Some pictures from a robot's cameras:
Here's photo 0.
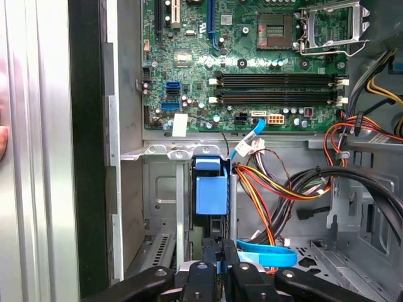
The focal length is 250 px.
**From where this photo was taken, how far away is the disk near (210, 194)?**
171 millimeters

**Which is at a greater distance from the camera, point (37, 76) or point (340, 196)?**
point (37, 76)

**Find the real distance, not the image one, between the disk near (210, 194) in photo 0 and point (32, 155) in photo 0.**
285 millimeters

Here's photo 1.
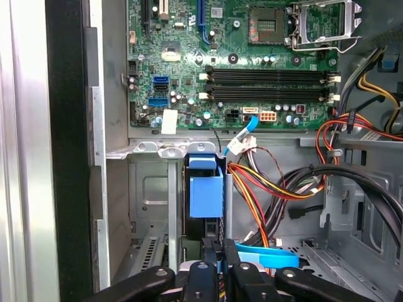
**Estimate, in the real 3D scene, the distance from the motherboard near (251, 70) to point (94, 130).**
207 millimeters

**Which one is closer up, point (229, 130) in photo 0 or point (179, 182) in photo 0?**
point (179, 182) in photo 0

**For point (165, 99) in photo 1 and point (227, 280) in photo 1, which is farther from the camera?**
point (165, 99) in photo 1

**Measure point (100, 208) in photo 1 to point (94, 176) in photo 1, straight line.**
19 millimeters

